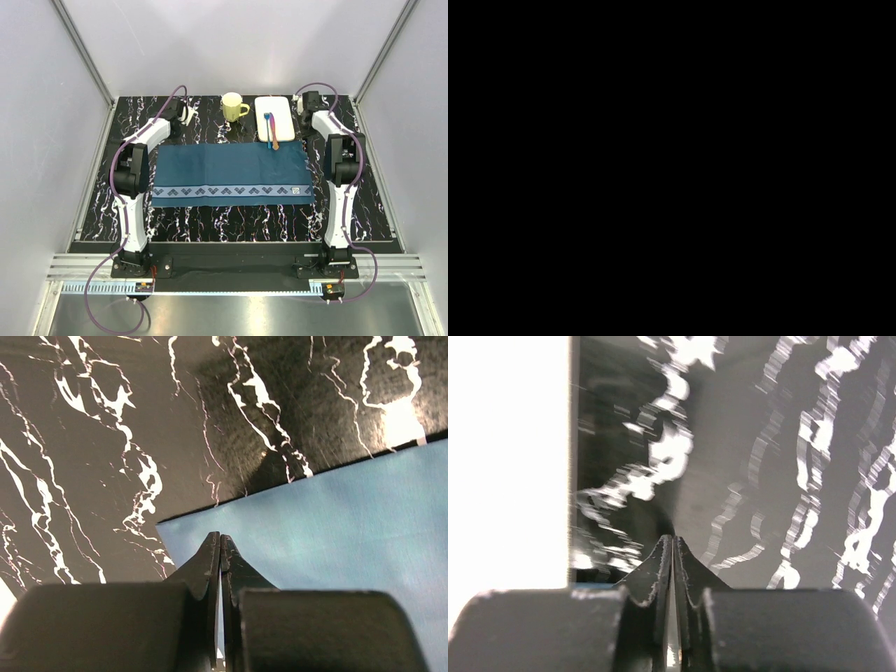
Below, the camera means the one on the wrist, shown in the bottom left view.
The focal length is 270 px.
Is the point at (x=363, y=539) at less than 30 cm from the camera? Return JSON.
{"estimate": true}

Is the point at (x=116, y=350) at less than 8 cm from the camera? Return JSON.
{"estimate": false}

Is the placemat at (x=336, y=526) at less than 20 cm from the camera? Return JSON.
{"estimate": true}

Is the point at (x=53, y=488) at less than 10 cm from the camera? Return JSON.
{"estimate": false}

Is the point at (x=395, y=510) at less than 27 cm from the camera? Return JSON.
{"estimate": true}

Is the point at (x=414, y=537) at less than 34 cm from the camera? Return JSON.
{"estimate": true}

